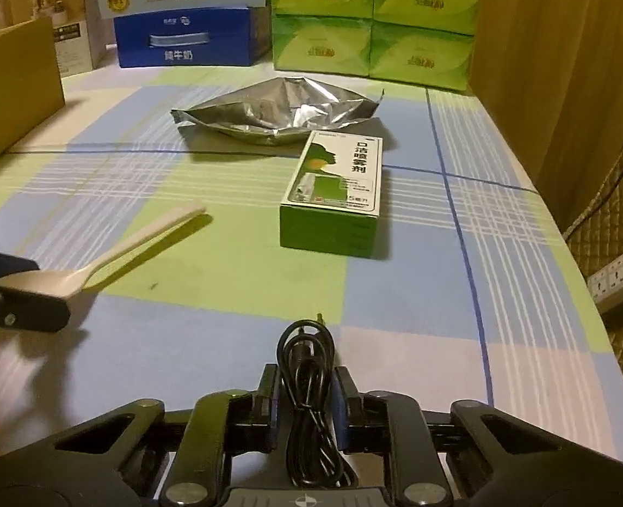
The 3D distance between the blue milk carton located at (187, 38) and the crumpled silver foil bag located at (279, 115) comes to 30 centimetres.
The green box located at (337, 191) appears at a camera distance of 24 centimetres.
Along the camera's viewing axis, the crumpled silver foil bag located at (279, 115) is 33 centimetres out.
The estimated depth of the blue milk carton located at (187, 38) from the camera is 51 centimetres.
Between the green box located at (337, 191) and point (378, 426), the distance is 17 centimetres.
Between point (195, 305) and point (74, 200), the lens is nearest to point (195, 305).
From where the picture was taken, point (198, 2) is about 48 centimetres away.
